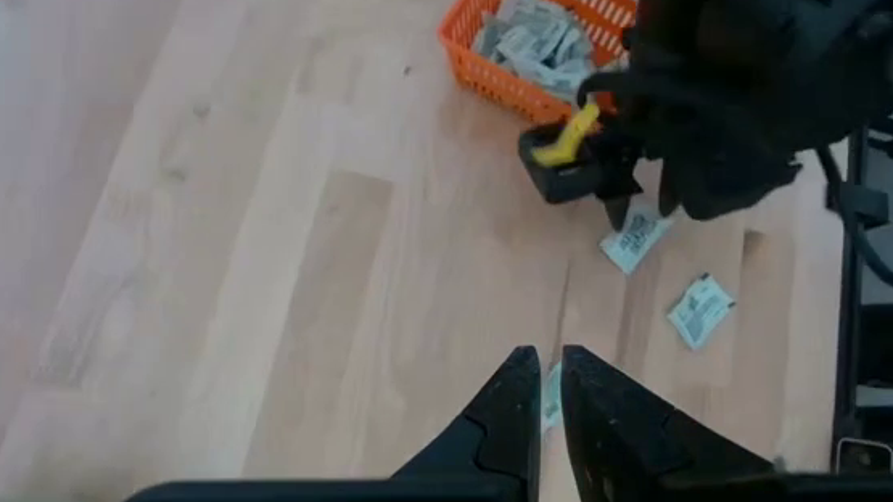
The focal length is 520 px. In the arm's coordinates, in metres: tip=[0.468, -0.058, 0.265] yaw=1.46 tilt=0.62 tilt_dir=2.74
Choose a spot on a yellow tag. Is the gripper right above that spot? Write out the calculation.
Yellow tag: at (555, 153)
Spot straight below the gripper: (439, 390)
Offset right in the image ≈ 0.057 m
Offset up in the image ≈ 0.135 m
Image right, in the arm's axes = (cos(yaw), sin(yaw)) = (cos(1.46), sin(1.46)) = (0.111, 0.994)
Image up, in the arm's axes = (-sin(yaw), cos(yaw)) = (-0.994, 0.111)
Move = offset right × image right + offset up × image up = 0.057 × (0.111, 0.994) + 0.135 × (-0.994, 0.111) = (-0.128, 0.072) m
Target = tip + move = (0.468, -0.058) + (-0.128, 0.072) = (0.340, 0.014) m
Distance to move = √((-0.128)² + 0.072²) = 0.147 m
Lined up (within 0.02 m)? 0.147 ≥ 0.02, so no
